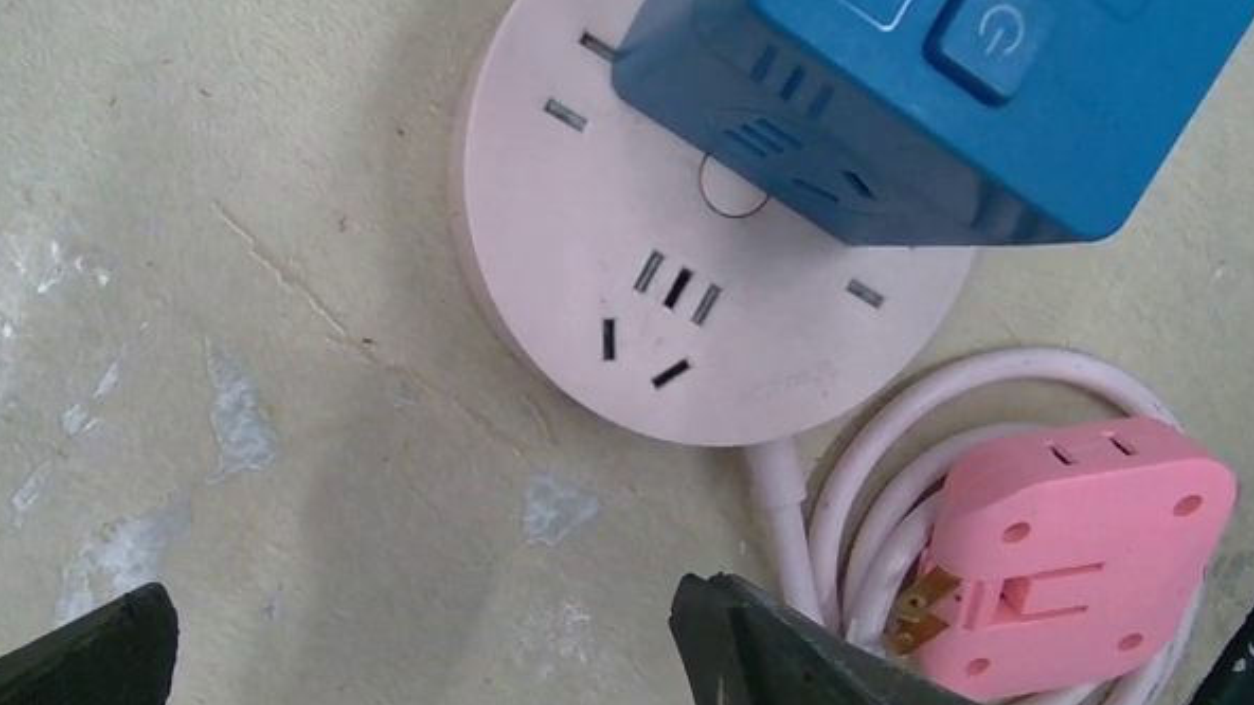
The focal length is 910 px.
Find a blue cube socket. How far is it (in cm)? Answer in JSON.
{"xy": [943, 79], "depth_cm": 10.6}
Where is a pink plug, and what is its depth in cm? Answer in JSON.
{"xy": [1087, 507], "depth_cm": 18.0}
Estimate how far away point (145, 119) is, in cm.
17.6
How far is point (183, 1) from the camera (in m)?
0.173
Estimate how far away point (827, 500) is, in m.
0.207
